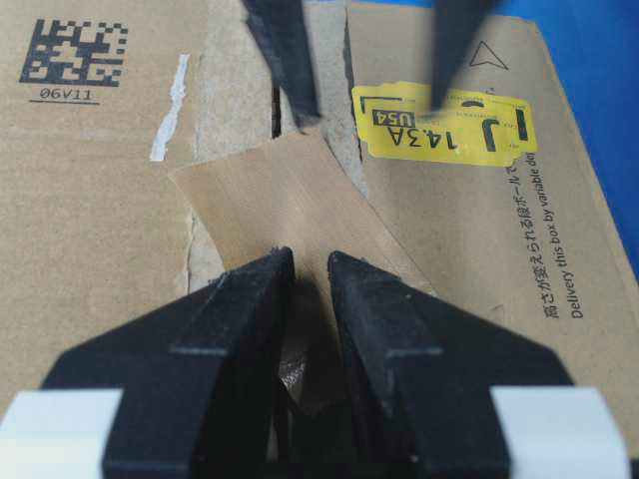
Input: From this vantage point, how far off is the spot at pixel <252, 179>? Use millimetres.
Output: ~187 mm
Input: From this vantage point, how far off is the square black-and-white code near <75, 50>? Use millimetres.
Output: ~211 mm
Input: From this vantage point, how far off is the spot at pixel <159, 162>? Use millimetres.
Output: ~189 mm
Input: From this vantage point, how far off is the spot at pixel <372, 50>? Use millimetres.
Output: ~223 mm
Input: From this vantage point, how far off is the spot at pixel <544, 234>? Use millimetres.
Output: ~191 mm
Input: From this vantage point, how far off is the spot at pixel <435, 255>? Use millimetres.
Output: ~182 mm
